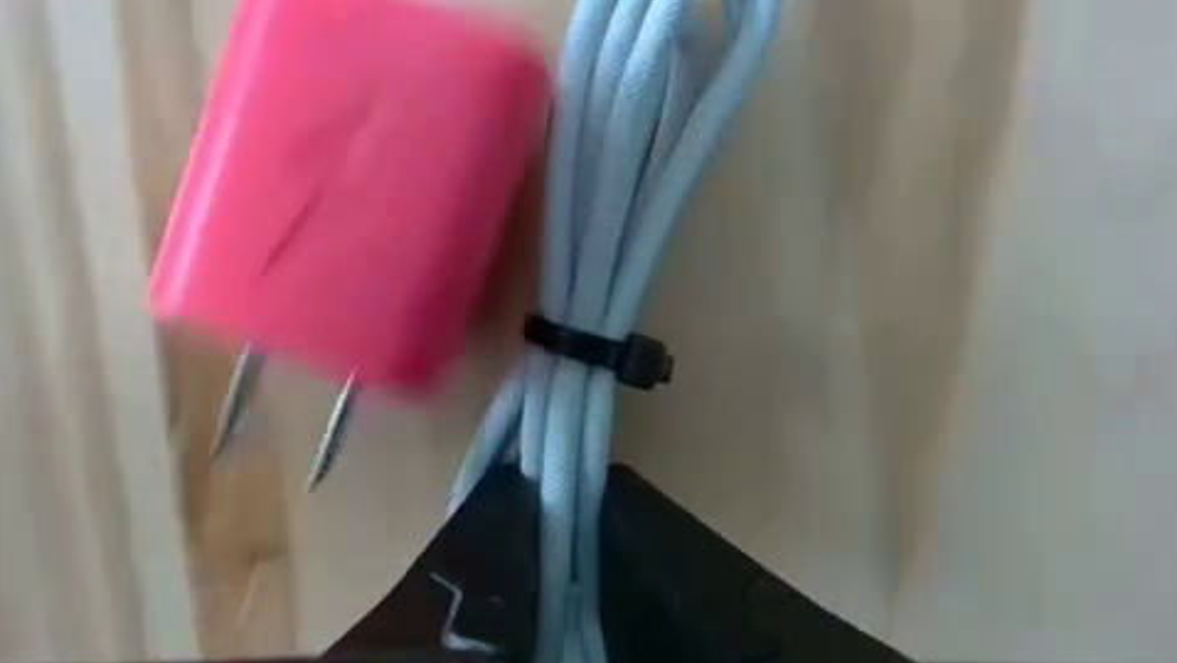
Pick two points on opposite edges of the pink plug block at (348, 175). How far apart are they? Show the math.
Physical span ~ 3.1 cm
Edges: (201, 127), (500, 226)
Span in the image = sqrt((500 - 201)**2 + (226 - 127)**2) = 315 px
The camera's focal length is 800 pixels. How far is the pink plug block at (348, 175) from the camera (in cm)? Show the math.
Depth = focal length * physical span / span in the image = 800 * 3.1 / 315 = 7.9 cm
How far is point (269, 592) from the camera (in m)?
0.117
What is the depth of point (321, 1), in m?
0.073
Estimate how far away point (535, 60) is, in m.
0.078
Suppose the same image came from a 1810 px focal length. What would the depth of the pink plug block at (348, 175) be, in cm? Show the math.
Depth = focal length * physical span / span in the image = 1810 * 3.1 / 315 = 17.8 cm
